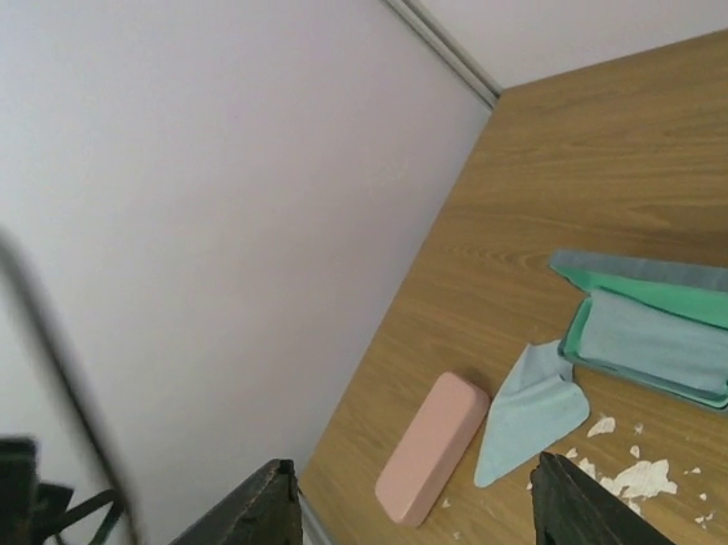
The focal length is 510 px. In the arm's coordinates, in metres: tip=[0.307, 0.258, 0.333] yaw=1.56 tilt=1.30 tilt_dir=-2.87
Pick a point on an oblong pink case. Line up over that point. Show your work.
Oblong pink case: pixel (447, 419)
Where the gripper would land: below the picture
Gap right in the picture ≈ -0.245 m
Gap up in the picture ≈ 0.227 m
Picture right, in the arm's axes = (cos(yaw), sin(yaw)) = (cos(1.56), sin(1.56)) = (0.011, 1.000)
Picture up, in the arm's axes = (-sin(yaw), cos(yaw)) = (-1.000, 0.011)
Move = gap right × picture right + gap up × picture up = -0.245 × (0.011, 1.000) + 0.227 × (-1.000, 0.011) = (-0.230, -0.243) m
Target = tip + move = (0.307, 0.258) + (-0.230, -0.243) = (0.077, 0.015) m
Length of the move = √((-0.230)² + (-0.243)²) = 0.335 m
Lined up already (within 0.02 m)? 0.335 ≥ 0.02, so no
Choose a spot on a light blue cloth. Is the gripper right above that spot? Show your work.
Light blue cloth: pixel (539, 405)
Where the gripper would land: below the picture
Gap right in the picture ≈ -0.148 m
Gap up in the picture ≈ 0.211 m
Picture right, in the arm's axes = (cos(yaw), sin(yaw)) = (cos(1.56), sin(1.56)) = (0.011, 1.000)
Picture up, in the arm's axes = (-sin(yaw), cos(yaw)) = (-1.000, 0.011)
Move = gap right × picture right + gap up × picture up = -0.148 × (0.011, 1.000) + 0.211 × (-1.000, 0.011) = (-0.213, -0.146) m
Target = tip + move = (0.307, 0.258) + (-0.213, -0.146) = (0.094, 0.112) m
Length of the move = √((-0.213)² + (-0.146)²) = 0.258 m
Lined up (within 0.02 m)? 0.258 ≥ 0.02, so no
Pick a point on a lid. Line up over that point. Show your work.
Lid: pixel (711, 295)
Where the gripper would land: below the picture
Gap right in the picture ≈ 0.032 m
Gap up in the picture ≈ 0.189 m
Picture right, in the arm's axes = (cos(yaw), sin(yaw)) = (cos(1.56), sin(1.56)) = (0.011, 1.000)
Picture up, in the arm's axes = (-sin(yaw), cos(yaw)) = (-1.000, 0.011)
Move = gap right × picture right + gap up × picture up = 0.032 × (0.011, 1.000) + 0.189 × (-1.000, 0.011) = (-0.189, 0.034) m
Target = tip + move = (0.307, 0.258) + (-0.189, 0.034) = (0.118, 0.292) m
Length of the move = √((-0.189)² + 0.034²) = 0.192 m
Lined up already (within 0.02 m)? 0.192 ≥ 0.02, so no
